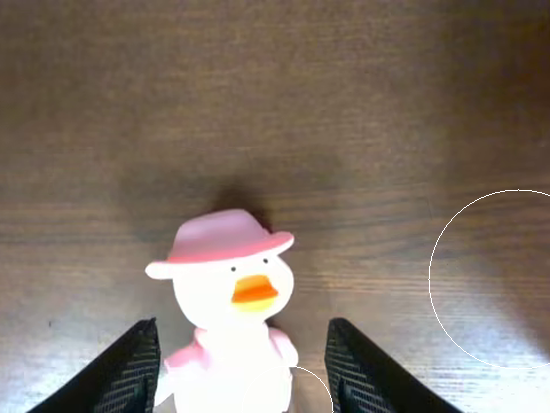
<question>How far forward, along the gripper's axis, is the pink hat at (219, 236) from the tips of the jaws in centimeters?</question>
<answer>7 cm</answer>
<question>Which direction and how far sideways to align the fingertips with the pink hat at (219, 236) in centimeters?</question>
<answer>Left by 1 cm</answer>
